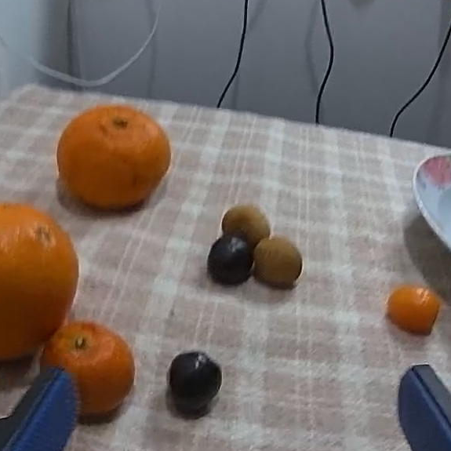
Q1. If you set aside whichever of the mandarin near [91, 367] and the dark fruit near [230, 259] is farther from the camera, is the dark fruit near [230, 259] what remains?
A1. no

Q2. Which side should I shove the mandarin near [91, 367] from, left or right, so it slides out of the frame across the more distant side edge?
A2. left

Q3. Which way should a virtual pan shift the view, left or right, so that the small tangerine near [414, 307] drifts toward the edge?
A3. left

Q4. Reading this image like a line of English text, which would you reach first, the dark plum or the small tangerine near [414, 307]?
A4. the dark plum

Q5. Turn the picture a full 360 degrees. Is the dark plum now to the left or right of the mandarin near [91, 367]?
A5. right

